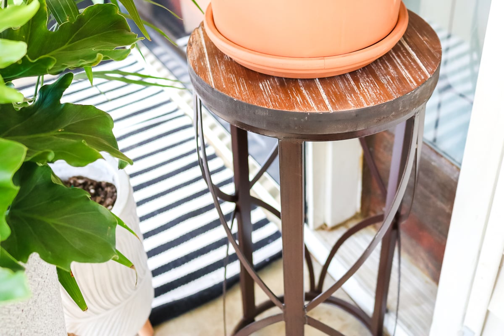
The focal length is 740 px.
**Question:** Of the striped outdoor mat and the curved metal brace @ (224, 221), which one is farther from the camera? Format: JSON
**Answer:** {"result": "striped outdoor mat"}

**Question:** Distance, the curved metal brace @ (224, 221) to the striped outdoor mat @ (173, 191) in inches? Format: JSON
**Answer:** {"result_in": 28.3}

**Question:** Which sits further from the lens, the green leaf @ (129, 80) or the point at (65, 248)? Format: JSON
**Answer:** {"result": "green leaf @ (129, 80)"}

